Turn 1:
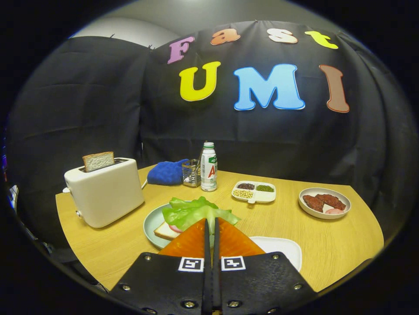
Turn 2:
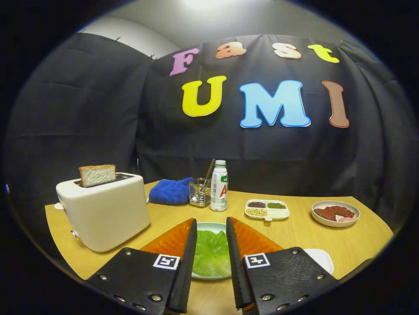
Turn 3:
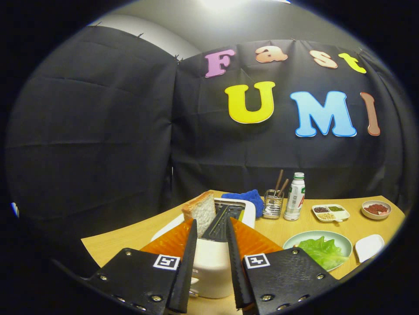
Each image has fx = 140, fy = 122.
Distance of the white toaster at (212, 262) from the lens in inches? 3.8 inches
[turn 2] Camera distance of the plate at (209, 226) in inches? 12.9 inches
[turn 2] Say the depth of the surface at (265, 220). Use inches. 14.8 inches
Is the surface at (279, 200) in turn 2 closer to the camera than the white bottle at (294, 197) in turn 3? no
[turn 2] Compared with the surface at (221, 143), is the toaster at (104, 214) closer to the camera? yes
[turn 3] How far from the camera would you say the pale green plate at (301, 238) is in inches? 11.1 inches
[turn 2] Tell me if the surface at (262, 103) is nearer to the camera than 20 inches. no
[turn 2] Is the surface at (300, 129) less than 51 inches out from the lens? yes
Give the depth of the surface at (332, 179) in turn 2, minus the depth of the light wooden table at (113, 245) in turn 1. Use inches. 12.8 inches
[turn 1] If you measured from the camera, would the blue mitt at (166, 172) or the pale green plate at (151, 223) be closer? the pale green plate
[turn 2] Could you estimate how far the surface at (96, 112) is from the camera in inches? 28.5 inches
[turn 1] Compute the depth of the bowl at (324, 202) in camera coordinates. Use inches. 13.4 inches
